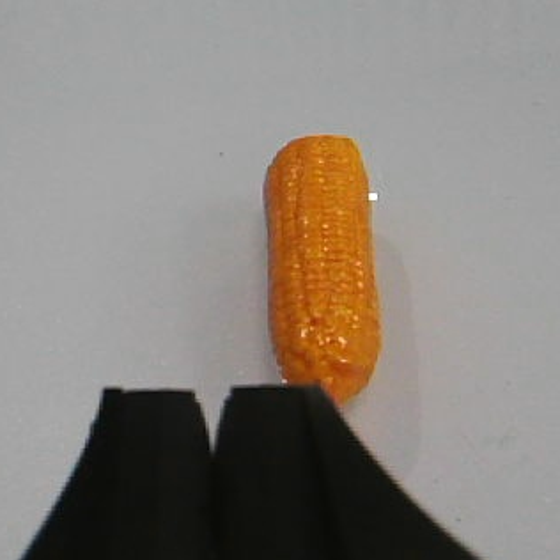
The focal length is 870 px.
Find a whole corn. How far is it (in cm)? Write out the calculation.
Location: (325, 264)
Edge pixels: (268, 272), (374, 268)
Size in pixels = √((374 − 268)² + (272 − 268)²) = 106 px
Real size ≈ 3.8 cm
Distance = focal length × real size / size in pixels = 870 × 3.8 / 106 = 31.2 cm
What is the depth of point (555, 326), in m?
0.325
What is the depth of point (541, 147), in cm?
41.5
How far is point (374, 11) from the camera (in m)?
0.560
